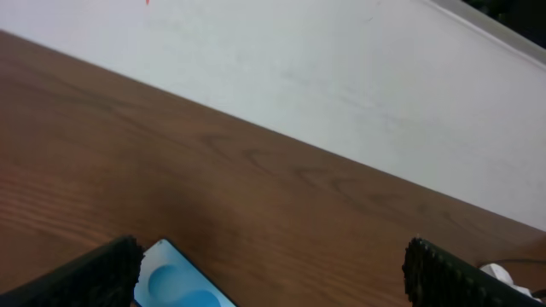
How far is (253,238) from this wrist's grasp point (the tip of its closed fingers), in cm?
35.3

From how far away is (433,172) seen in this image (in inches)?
28.48

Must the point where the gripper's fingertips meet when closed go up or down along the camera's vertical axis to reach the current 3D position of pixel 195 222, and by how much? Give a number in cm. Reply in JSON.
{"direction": "down", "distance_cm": 6.8}

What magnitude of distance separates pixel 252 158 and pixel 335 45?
26.2 centimetres

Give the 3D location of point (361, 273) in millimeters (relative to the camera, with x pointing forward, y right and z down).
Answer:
(474, 148, 205)

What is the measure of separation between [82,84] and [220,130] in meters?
0.258

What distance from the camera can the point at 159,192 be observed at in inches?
16.48

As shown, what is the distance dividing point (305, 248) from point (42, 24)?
24.08 inches

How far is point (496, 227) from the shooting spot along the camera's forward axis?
784 millimetres

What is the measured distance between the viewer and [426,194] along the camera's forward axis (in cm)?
74.1

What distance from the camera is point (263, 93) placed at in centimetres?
57.2

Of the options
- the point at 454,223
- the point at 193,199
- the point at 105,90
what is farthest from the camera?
the point at 454,223

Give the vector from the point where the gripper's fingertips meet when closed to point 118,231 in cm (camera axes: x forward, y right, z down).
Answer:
(26.1, -20.3, 6.7)

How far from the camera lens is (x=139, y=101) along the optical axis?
20.71 inches

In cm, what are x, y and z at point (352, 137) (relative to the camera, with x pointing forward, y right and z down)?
(64.7, 18.0, -3.8)

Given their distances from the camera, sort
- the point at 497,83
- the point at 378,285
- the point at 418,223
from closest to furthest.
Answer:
the point at 378,285 < the point at 497,83 < the point at 418,223

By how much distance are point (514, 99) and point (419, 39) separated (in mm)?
269

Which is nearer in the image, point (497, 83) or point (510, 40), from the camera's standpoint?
point (510, 40)

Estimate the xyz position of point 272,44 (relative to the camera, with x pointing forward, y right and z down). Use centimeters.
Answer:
(50.4, -0.5, -19.9)

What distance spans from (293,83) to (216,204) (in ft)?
0.922

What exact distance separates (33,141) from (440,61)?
0.687 meters

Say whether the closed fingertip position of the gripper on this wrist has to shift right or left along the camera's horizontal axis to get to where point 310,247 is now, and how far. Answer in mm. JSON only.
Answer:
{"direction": "right", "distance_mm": 59}

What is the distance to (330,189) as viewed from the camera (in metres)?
0.585

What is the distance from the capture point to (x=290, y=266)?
1.402 feet

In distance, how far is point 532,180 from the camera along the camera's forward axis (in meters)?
0.741

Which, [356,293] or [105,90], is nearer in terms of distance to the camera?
[356,293]

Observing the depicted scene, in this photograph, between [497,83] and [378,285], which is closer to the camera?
[378,285]
